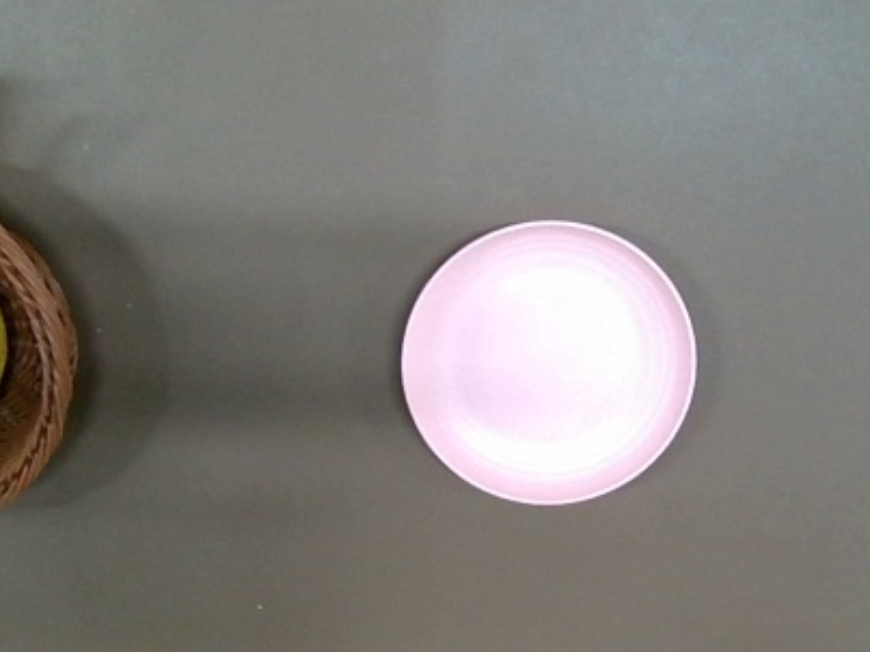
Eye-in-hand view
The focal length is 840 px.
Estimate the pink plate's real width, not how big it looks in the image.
Around 192 millimetres across.
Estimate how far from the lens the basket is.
That's 554 millimetres.
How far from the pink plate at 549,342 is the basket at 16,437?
~362 millimetres
